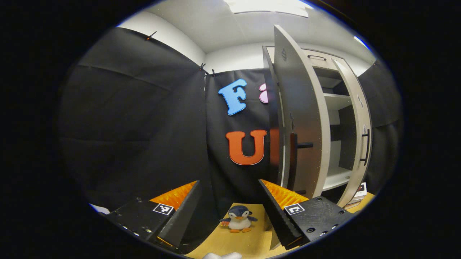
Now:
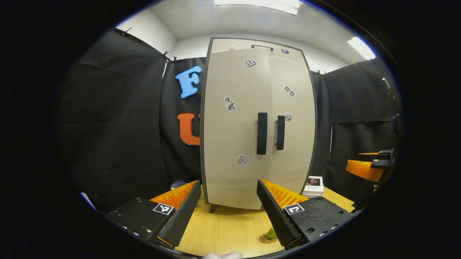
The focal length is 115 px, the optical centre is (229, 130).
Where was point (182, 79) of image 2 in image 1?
[227, 94]
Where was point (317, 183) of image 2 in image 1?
[362, 189]
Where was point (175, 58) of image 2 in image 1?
[213, 71]
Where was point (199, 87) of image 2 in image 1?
[247, 102]
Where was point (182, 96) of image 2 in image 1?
[229, 113]
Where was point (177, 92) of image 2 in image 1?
[222, 108]
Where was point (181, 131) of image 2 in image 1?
[231, 151]
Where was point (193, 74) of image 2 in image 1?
[238, 88]
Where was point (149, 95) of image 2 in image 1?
[193, 112]
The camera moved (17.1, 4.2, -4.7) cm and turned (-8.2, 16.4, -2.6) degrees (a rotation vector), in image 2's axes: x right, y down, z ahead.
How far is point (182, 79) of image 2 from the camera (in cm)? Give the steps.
Same point in image 1: (227, 94)
Lens distortion: too large to triangulate
Estimated depth ~ 90.9 cm
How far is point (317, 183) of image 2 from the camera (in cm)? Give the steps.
Same point in image 1: (362, 189)
Lens distortion: too large to triangulate
Estimated depth ~ 52.4 cm
